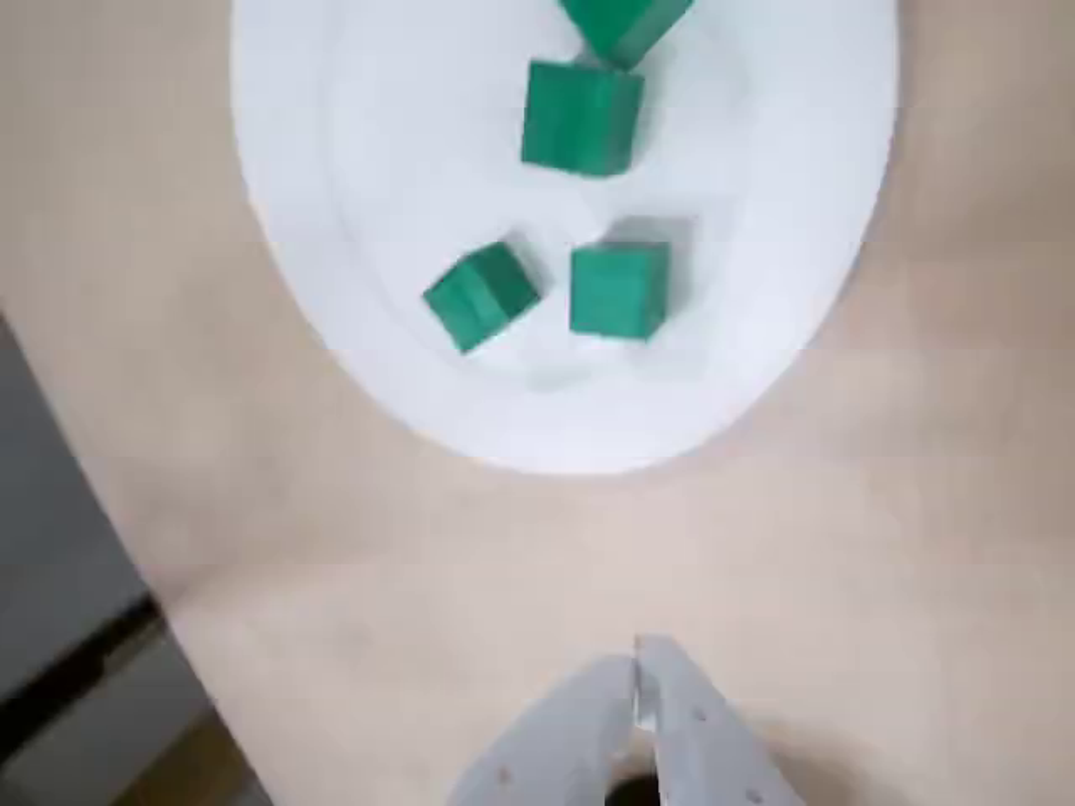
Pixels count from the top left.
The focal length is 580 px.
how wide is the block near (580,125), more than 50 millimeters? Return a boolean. false
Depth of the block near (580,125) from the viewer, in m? 0.149 meters
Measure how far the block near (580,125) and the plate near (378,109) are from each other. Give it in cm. 7.2 centimeters
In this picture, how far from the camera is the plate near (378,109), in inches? 7.3 inches
